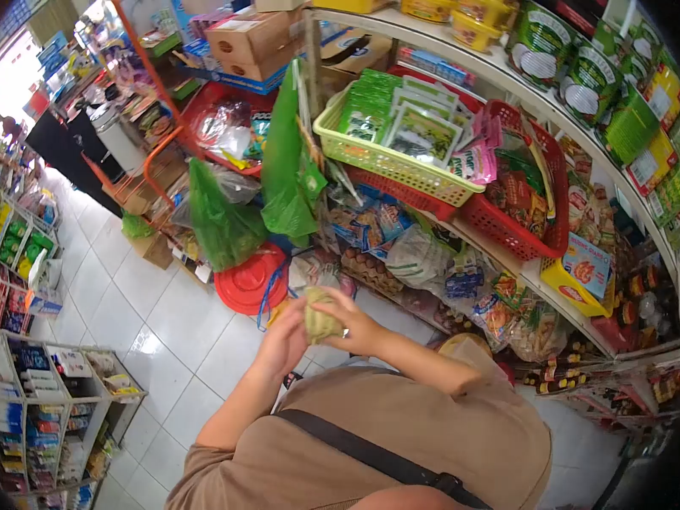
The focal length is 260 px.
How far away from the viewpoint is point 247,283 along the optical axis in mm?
1079

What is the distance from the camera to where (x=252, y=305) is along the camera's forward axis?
1.07 meters

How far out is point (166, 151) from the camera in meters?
0.75

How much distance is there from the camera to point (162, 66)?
0.96 meters

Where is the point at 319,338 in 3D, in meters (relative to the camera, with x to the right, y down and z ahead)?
(-0.030, 0.129, 0.388)

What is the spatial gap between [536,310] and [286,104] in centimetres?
111.8

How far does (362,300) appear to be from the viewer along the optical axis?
1.52m

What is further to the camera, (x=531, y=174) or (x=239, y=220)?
(x=239, y=220)

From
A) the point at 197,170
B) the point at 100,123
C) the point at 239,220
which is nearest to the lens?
the point at 100,123

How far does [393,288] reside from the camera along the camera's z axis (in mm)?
1205

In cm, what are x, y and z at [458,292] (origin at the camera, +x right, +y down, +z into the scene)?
(39.9, 12.8, 80.9)

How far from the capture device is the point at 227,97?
0.82m

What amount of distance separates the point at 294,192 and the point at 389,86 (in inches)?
13.43

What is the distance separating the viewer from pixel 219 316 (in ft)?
4.57

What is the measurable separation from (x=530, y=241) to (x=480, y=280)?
1.165 ft

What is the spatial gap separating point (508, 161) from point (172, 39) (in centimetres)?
130.5

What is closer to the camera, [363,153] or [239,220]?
[363,153]

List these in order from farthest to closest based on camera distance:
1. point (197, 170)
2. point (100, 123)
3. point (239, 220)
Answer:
point (239, 220), point (197, 170), point (100, 123)

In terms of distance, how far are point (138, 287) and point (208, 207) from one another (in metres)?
1.23

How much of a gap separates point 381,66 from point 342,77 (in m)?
0.15

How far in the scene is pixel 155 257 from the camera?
1285mm

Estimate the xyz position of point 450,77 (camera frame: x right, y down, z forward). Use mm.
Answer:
(816, -1234, 1412)
